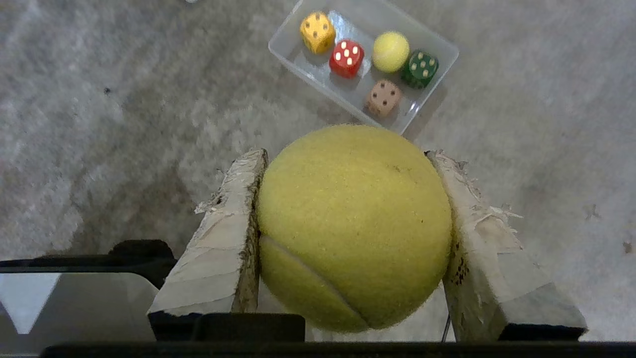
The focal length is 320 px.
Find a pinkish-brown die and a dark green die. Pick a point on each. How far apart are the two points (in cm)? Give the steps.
Pinkish-brown die: at (385, 95), depth ≈ 52.7 cm
Dark green die: at (418, 70), depth ≈ 52.7 cm
Offset across the image ≈ 6.9 cm
Depth offset = 52.7 − 52.7 = 0.0 cm
Distance = √(offset across the image² + depth offset²) = √(6.9² + 0.0²) = 6.9 cm
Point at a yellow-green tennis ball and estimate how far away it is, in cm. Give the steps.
Pixel: (391, 50)
Opposite edges: (373, 49), (408, 54)
Span in the image = √((408 − 373)² + (54 − 49)²) = 35 px
Real span ≈ 5.8 cm
Depth = focal length × real span ÷ span in the image = 320 × 5.8 ÷ 35 = 53.0 cm
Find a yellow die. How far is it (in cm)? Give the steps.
Pixel: (316, 26)
Opposite edges: (304, 42), (331, 23)
Span in the image = √((331 − 304)² + (42 − 23)²) = 33 px
Real span ≈ 5.5 cm
Depth = focal length × real span ÷ span in the image = 320 × 5.5 ÷ 33 = 53.3 cm
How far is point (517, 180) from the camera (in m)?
0.56
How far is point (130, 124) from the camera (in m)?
0.60
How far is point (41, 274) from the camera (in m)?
0.34
